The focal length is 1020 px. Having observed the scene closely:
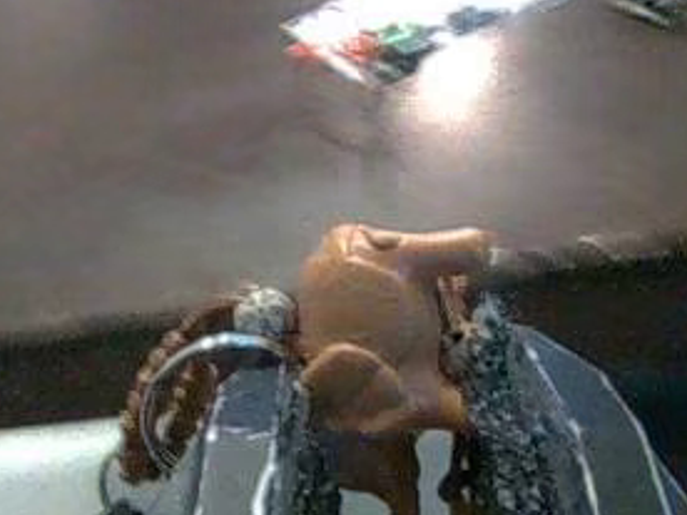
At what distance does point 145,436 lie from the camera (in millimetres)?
117

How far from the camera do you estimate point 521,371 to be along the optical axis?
97 millimetres

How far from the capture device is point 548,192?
0.947 ft

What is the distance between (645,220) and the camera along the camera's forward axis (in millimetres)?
271

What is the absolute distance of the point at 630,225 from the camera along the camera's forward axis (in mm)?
271

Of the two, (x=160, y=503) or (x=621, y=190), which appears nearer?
(x=160, y=503)

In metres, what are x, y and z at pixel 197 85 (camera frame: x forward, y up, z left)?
(0.372, 0.063, 0.054)

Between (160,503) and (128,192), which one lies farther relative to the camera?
(128,192)

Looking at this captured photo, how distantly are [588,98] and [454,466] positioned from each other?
0.235m

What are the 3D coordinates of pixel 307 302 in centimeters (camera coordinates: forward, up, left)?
(11.3, -0.5, 0.4)

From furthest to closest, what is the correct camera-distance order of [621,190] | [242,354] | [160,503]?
[621,190]
[242,354]
[160,503]

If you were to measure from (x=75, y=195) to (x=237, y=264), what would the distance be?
79 millimetres

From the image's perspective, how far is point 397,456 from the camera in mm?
106

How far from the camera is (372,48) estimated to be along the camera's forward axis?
359mm

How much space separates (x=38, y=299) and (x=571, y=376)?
242 millimetres

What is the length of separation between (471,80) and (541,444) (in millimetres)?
261

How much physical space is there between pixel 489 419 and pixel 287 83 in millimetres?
279

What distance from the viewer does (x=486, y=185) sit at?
29.8 centimetres

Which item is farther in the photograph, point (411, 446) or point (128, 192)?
point (128, 192)

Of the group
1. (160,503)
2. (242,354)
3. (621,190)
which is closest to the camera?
(160,503)

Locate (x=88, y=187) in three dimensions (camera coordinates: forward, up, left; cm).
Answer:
(34.4, 2.4, 8.8)

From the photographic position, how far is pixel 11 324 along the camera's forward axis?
30.3cm

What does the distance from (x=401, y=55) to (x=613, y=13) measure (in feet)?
0.233
